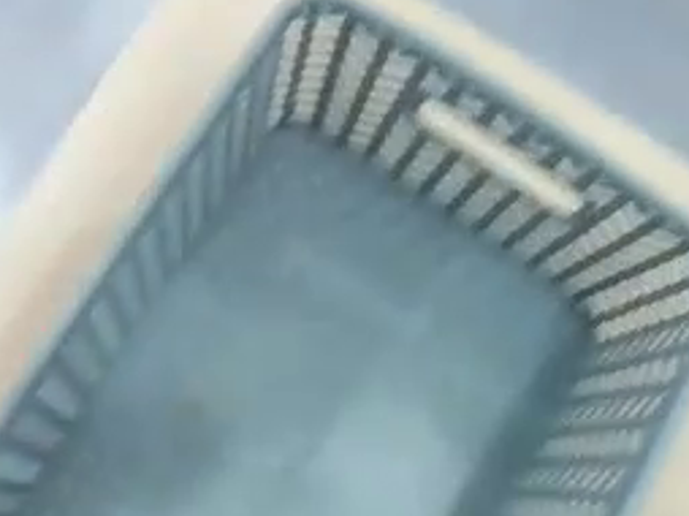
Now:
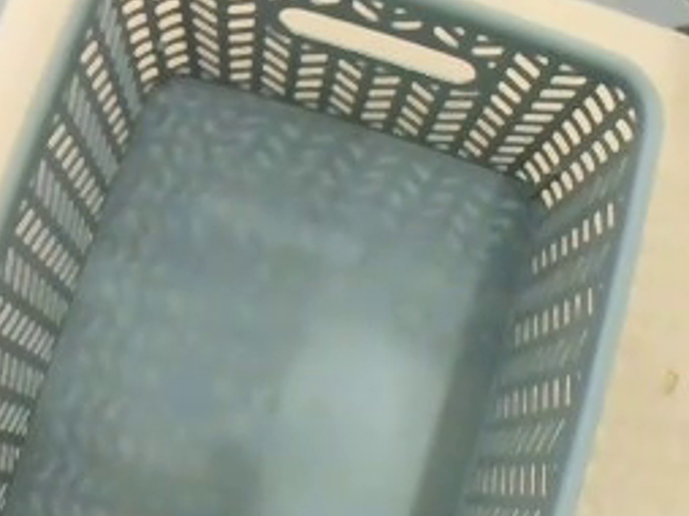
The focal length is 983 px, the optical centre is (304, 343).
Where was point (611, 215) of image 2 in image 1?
[673, 368]
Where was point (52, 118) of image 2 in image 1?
[199, 147]
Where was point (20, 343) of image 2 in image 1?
[101, 340]
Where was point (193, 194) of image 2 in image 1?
[286, 238]
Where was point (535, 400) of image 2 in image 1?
[558, 514]
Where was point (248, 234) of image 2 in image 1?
[326, 290]
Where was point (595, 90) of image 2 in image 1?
[685, 254]
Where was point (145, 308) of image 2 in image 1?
[214, 332]
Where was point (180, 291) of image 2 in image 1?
[251, 326]
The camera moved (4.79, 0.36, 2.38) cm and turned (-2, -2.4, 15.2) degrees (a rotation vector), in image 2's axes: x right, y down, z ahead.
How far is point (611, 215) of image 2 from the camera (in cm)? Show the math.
Same point in image 1: (673, 368)
Lens distortion: too large to triangulate
Estimated depth ≈ 36.4 cm
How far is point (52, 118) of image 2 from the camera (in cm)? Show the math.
Same point in image 1: (199, 147)
Lens distortion: too large to triangulate
Estimated depth ≈ 34.8 cm
